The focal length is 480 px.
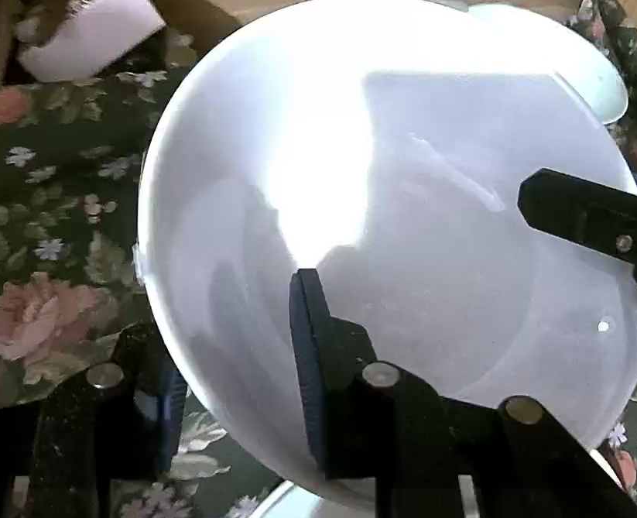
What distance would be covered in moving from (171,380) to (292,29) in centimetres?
9.6

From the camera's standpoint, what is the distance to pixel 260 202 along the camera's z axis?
12.8 cm

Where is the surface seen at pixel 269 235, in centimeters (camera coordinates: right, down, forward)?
(-1.3, -0.6, 12.9)

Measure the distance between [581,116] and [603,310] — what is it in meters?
0.059

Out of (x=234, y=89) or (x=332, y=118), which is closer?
(x=234, y=89)

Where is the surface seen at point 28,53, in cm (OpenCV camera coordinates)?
(-13.4, -9.2, 17.5)

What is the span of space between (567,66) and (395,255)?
0.295 m

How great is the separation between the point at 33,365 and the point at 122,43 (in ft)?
0.529

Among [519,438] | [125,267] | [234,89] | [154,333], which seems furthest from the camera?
[125,267]

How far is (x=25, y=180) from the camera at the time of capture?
185 millimetres

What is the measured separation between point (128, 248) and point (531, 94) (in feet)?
0.623

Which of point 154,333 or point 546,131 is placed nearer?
point 154,333

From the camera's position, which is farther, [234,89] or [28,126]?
[28,126]

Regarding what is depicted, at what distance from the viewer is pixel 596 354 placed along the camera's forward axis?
121 mm

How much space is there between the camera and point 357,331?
9.6 centimetres

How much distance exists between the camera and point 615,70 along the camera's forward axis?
0.288 m

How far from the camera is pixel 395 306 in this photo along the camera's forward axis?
136 millimetres

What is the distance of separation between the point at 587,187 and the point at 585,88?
270 millimetres

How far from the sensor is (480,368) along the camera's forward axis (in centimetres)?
13.1

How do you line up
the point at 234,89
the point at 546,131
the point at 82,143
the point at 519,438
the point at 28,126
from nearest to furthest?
1. the point at 519,438
2. the point at 234,89
3. the point at 546,131
4. the point at 28,126
5. the point at 82,143

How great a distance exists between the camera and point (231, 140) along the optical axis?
0.118m

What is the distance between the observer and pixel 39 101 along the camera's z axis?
165mm

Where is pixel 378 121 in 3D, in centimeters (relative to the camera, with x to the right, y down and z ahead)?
(2.0, -4.3, 14.5)
